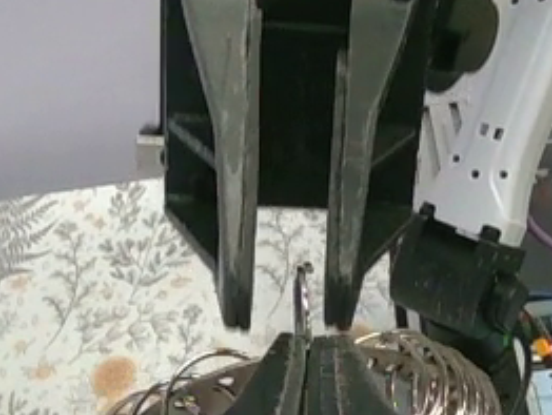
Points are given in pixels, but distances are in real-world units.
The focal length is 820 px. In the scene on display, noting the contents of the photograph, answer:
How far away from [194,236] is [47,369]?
0.57 m

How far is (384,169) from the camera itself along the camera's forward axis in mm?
216

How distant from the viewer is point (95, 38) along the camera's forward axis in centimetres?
81.6

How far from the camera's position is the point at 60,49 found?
824 millimetres

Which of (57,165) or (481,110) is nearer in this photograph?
(481,110)

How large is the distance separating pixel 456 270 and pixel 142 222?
39.0cm

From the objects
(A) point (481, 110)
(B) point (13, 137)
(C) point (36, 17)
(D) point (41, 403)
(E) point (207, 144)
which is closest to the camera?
(E) point (207, 144)

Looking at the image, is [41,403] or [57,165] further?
[57,165]

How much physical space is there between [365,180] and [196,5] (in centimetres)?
5.6

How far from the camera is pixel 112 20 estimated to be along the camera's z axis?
2.629ft

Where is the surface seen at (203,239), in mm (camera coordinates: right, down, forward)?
(-17, 8, 194)

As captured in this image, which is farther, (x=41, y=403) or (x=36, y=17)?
(x=36, y=17)

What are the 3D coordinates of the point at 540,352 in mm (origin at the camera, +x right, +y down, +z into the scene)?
(210, 116, 636)

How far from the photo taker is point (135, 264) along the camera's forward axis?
0.79 m

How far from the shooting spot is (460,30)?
33.0 cm

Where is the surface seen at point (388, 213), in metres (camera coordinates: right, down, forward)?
(0.030, 0.002, 0.214)

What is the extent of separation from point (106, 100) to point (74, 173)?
0.367 feet

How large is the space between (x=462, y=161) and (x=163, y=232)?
365 mm

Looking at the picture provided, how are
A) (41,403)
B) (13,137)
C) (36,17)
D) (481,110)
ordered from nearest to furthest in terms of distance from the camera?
(481,110), (41,403), (36,17), (13,137)

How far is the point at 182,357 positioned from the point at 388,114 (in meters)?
0.52

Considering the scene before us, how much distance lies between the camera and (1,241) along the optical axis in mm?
850

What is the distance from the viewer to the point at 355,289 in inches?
6.13

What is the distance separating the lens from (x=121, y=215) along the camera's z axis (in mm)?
841
